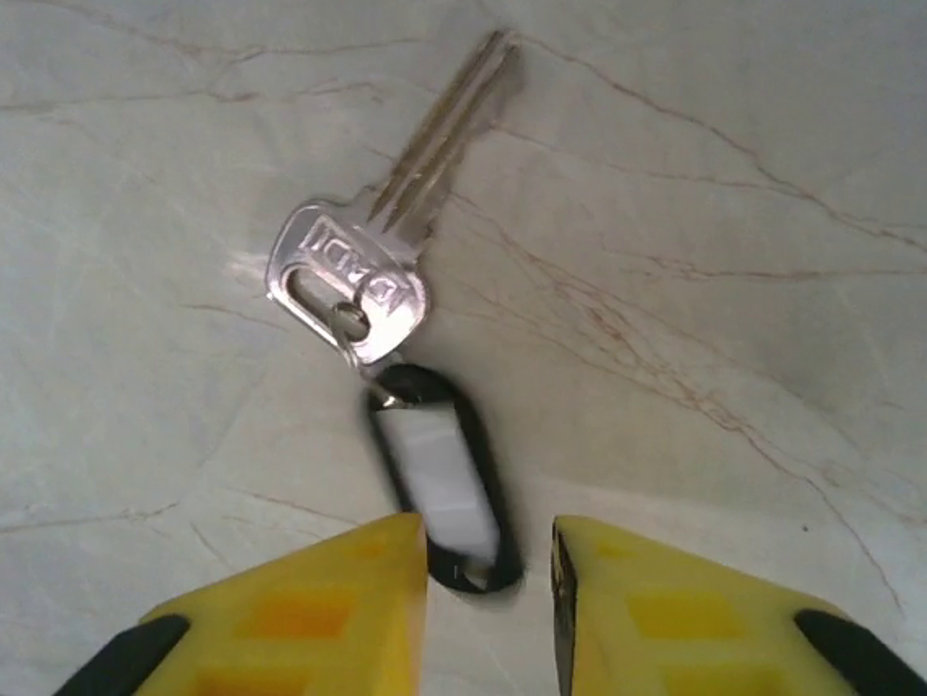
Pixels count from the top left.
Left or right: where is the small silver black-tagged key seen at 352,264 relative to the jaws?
I'd say left.

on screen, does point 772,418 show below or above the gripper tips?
Point 772,418 appears above the gripper tips in the picture.

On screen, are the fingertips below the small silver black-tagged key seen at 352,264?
Yes.

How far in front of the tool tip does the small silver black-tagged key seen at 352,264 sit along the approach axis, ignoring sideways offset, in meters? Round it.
Looks like 0.02 meters.

